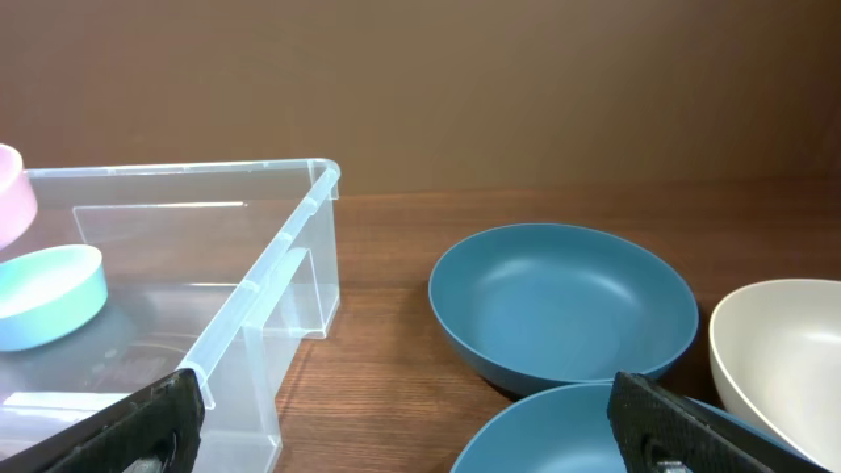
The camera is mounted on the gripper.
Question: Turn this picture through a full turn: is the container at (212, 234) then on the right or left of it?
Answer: Left.

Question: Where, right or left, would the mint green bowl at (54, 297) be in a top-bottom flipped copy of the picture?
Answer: Left.

